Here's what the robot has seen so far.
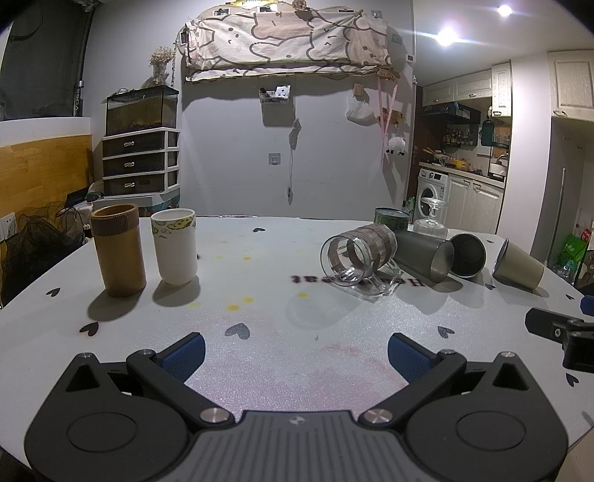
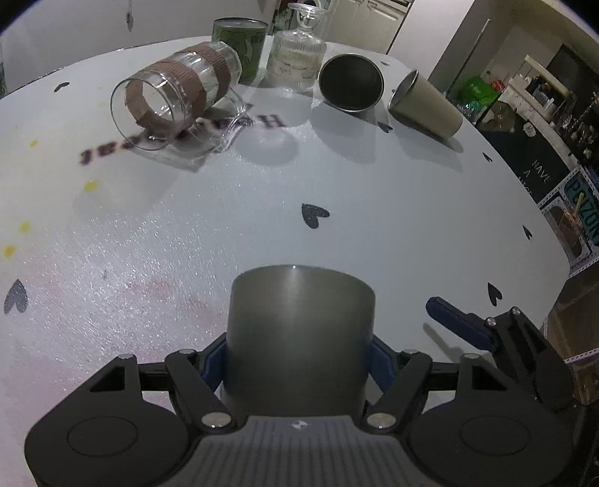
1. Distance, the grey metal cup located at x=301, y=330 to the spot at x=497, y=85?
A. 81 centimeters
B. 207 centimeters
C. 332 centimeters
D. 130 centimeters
B
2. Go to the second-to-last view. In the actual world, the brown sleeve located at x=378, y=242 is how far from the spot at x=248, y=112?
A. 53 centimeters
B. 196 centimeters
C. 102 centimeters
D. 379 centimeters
C
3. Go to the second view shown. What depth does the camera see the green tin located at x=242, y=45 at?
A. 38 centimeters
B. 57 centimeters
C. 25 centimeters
C
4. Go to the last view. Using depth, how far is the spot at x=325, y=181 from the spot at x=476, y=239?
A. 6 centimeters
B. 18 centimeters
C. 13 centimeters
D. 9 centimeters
B
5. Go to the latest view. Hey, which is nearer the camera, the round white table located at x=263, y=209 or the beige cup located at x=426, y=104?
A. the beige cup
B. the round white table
B
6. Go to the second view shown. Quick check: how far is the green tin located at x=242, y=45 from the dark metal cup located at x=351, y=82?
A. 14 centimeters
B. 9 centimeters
A
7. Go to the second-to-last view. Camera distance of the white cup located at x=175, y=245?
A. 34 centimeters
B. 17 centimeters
A
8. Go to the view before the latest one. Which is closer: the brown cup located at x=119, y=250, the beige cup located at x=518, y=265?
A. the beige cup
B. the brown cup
B
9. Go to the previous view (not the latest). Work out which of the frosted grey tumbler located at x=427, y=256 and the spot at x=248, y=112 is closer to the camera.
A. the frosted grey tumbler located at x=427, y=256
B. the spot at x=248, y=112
A
